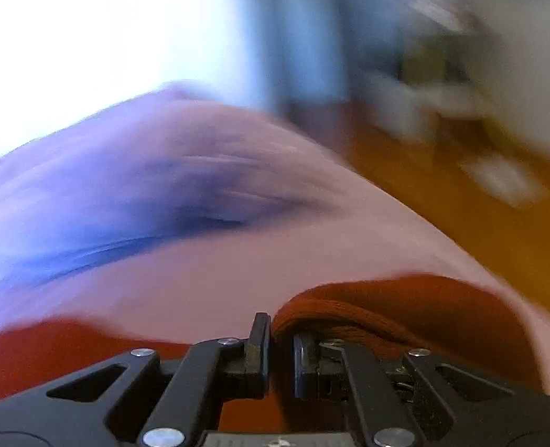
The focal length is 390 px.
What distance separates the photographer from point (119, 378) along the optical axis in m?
0.074

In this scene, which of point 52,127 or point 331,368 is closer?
point 331,368

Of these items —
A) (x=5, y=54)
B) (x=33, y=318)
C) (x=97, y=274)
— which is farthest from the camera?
(x=5, y=54)

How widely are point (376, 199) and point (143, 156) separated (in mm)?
307

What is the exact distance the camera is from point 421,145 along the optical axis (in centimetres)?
166.9

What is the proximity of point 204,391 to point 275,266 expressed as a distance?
13.05 inches

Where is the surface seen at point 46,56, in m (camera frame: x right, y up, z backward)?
(-1.233, 0.910, -1.722)

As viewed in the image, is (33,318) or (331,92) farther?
(331,92)

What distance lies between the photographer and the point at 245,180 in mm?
489

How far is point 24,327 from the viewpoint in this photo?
399mm

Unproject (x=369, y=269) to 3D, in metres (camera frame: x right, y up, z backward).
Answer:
(0.090, -0.044, -0.361)

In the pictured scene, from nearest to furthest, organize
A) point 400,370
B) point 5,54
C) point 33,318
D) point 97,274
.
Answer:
point 400,370 < point 33,318 < point 97,274 < point 5,54

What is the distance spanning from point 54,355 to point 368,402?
38.7 centimetres

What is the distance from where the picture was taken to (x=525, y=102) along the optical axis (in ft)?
4.825

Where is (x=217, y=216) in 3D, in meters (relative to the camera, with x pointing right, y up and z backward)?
(-0.076, 0.009, -0.517)

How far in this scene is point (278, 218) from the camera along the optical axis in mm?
488

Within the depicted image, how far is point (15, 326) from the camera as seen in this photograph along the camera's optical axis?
405 mm

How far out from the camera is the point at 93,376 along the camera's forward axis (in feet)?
0.246

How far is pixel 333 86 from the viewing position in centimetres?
220.1

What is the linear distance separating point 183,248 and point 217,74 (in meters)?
1.748

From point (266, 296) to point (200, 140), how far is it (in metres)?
0.237

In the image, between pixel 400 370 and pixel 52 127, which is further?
pixel 52 127

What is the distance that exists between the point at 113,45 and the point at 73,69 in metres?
0.254
